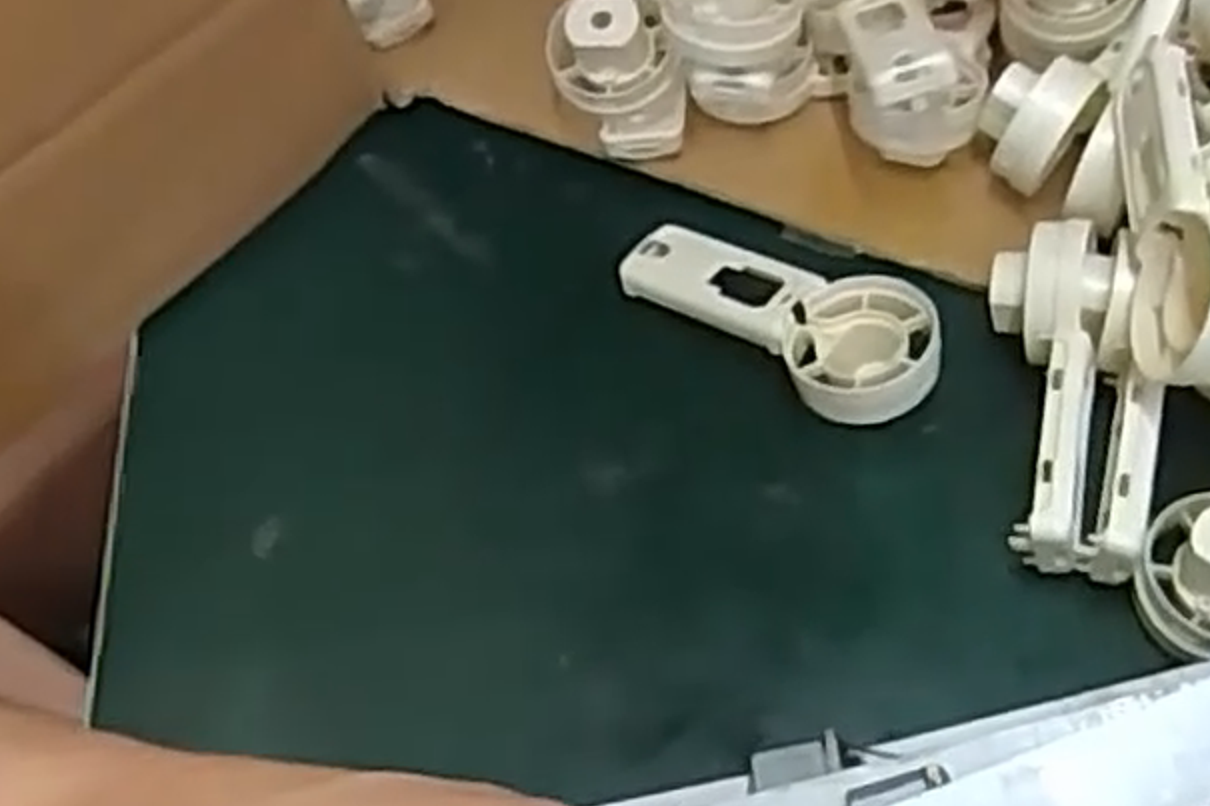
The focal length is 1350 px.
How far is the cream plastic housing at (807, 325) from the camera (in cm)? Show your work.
Endpoints: (620, 288), (941, 366)
Real size ~ 8.9 cm
Apparent size = sqrt((941 - 620)**2 + (366 - 288)**2) = 330 px
Distance = focal length * real size / apparent size = 1350 * 8.9 / 330 = 36.4 cm
